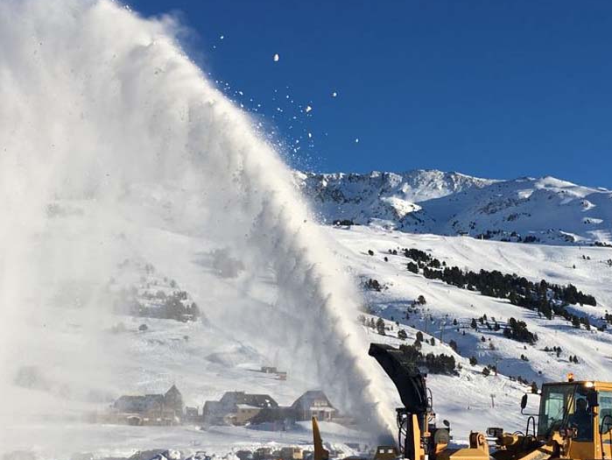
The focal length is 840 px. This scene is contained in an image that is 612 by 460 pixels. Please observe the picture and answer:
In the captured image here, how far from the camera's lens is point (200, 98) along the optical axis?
21.3m

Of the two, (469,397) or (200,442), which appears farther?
(469,397)

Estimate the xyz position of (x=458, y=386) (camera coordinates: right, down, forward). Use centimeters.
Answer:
(1117, 1149, 6084)

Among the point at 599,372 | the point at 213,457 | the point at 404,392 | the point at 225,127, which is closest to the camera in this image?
the point at 213,457

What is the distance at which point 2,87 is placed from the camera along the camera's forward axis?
2347 cm

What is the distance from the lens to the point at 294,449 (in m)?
23.5

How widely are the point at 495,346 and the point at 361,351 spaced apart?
204ft

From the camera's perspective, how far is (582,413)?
678 inches

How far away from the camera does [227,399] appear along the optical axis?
161 feet

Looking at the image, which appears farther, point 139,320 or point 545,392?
point 139,320

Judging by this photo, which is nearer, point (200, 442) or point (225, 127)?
point (225, 127)

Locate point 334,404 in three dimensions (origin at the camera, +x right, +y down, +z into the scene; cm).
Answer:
(68, 426, 2023)

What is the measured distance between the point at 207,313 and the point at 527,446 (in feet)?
205

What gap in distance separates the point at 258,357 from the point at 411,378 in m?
53.2

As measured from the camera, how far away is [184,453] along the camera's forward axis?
49.2ft

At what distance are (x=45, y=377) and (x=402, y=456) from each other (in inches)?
1449

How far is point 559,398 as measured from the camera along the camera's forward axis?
58.1 ft

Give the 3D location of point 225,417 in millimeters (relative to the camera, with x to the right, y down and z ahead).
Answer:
(-4594, 10686, 47164)

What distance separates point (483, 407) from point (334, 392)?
40.0 meters

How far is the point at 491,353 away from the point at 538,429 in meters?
58.6

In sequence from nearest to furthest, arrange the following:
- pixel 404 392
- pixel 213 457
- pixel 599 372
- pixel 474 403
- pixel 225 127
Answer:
pixel 213 457 < pixel 404 392 < pixel 225 127 < pixel 474 403 < pixel 599 372

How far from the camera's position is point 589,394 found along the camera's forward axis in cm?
1723

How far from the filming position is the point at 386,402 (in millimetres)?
17181
